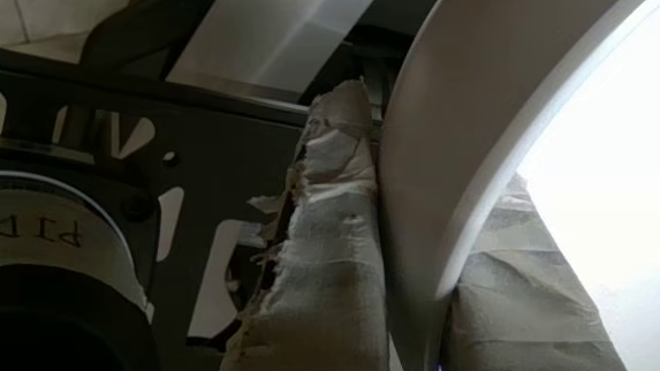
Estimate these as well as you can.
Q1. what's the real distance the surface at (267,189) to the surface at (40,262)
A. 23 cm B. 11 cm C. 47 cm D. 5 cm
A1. B.

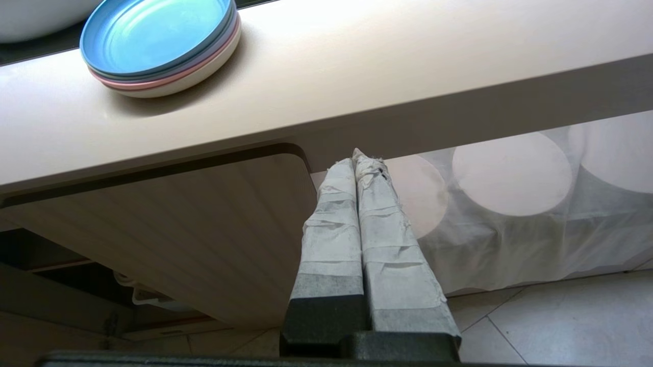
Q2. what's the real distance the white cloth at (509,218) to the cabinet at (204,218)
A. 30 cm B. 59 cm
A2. B.

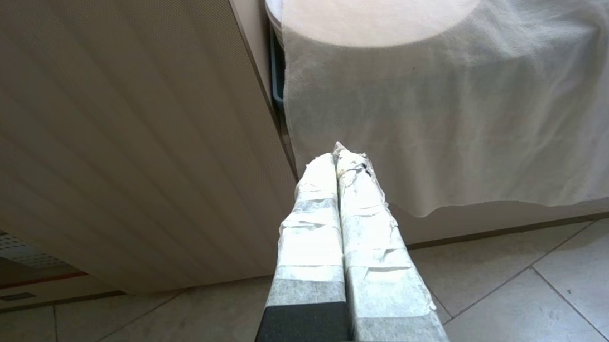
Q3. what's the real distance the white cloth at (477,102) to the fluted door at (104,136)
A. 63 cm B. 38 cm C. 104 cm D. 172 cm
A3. B.

